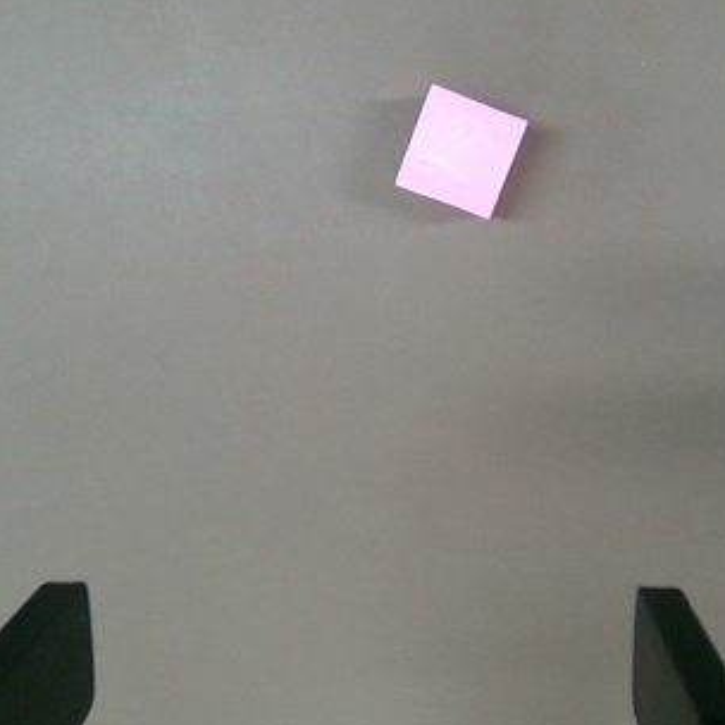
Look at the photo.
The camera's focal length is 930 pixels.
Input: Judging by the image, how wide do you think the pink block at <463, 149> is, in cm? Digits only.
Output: 6.0
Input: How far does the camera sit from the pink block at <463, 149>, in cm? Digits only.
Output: 54.4
